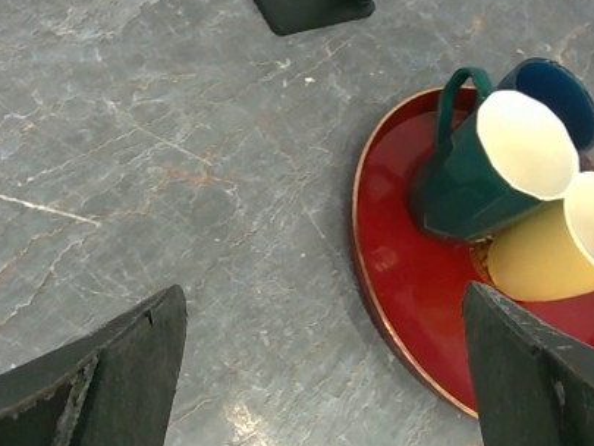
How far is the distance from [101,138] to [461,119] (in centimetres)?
30.2

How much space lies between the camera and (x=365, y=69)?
1.666 ft

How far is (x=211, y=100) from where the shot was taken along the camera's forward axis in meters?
0.437

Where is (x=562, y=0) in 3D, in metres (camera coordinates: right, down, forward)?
(0.319, -0.268, 0.671)

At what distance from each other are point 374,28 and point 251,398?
35.1cm

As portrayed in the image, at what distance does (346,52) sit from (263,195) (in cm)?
17.1

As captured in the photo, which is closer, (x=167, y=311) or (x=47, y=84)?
(x=167, y=311)

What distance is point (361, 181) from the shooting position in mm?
448

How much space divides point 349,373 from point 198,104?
223 millimetres

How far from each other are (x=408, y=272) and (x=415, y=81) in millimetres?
192

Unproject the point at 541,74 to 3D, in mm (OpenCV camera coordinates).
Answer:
(204, -124, 466)

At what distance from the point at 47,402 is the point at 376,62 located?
18.86 inches

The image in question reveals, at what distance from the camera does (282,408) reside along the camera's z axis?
1.205ft

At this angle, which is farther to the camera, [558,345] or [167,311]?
[167,311]

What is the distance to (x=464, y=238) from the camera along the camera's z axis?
42.9 cm

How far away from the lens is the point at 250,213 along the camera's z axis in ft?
1.353

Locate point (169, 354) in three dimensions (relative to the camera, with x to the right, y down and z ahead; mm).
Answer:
(-29, 31, 135)

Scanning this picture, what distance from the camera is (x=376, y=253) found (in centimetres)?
43.1

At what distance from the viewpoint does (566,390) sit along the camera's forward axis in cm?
8.3

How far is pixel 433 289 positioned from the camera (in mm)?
440

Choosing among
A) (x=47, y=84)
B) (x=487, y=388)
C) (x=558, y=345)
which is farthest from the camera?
(x=47, y=84)

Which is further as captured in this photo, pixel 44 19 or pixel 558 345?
pixel 44 19

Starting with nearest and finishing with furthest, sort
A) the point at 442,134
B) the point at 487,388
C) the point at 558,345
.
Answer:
the point at 558,345 < the point at 487,388 < the point at 442,134
